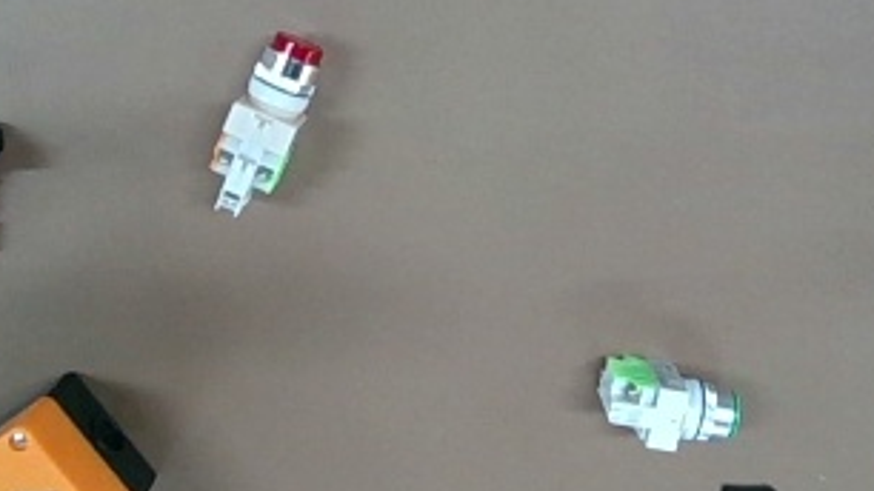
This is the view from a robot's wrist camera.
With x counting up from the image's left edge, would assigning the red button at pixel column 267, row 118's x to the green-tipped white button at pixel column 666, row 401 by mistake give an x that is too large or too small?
too small
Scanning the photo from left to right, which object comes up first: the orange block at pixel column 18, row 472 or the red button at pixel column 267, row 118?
the orange block
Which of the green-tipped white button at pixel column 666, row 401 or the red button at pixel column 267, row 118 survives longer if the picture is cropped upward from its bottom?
the red button
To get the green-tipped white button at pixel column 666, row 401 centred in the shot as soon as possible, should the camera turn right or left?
right
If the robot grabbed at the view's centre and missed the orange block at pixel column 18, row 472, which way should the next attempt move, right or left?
left
